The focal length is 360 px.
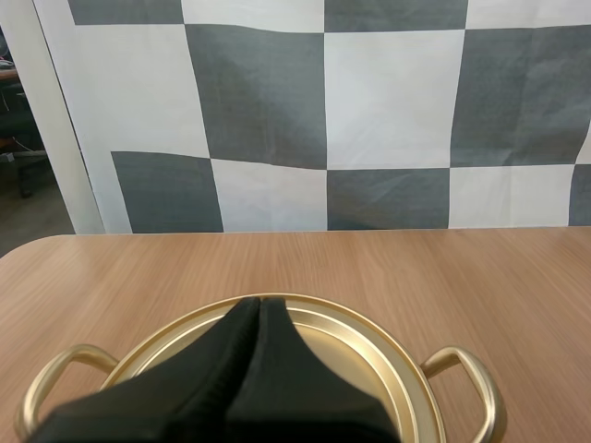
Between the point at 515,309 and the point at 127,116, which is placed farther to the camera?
the point at 127,116

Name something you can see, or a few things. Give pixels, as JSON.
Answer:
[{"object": "loop handle", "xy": [472, 384]}]

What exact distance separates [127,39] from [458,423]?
0.50 meters

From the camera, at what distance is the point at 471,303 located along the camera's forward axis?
342 millimetres

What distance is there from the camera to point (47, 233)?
184.6 centimetres

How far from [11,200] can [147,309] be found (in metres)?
2.53

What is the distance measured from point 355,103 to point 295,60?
0.09 m

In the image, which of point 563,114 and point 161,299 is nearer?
point 161,299

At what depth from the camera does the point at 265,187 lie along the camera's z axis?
467mm

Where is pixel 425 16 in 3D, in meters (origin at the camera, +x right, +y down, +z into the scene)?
(0.137, -0.227, 0.395)

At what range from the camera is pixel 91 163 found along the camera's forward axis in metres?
0.51

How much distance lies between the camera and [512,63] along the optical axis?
406 millimetres

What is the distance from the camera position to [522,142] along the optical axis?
435mm

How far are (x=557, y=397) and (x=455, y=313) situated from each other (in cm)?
9.7

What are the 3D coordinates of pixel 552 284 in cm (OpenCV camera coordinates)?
(25.3, 6.5, 36.0)

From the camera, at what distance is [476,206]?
460 mm

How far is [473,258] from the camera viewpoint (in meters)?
0.40
